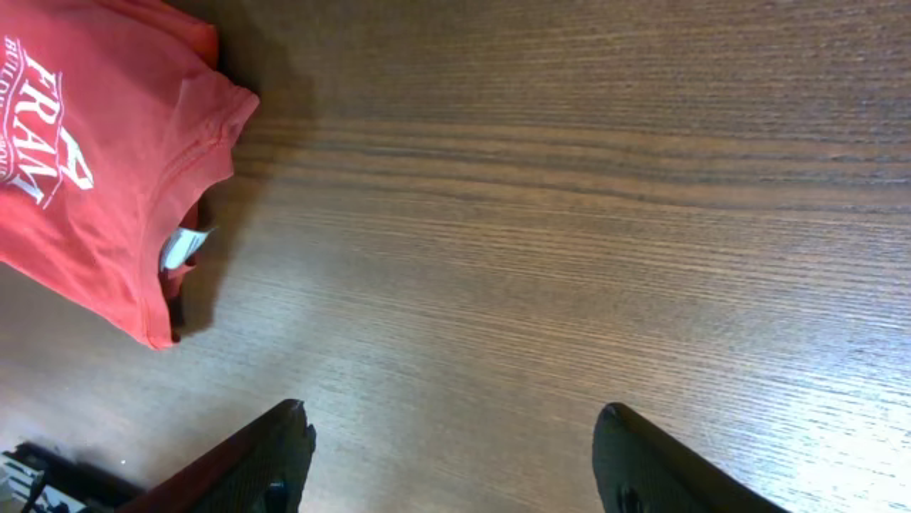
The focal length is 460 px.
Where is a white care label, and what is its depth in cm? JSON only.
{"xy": [185, 241], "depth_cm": 29.8}
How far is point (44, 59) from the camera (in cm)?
27.0
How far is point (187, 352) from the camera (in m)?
0.366
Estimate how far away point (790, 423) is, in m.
0.199
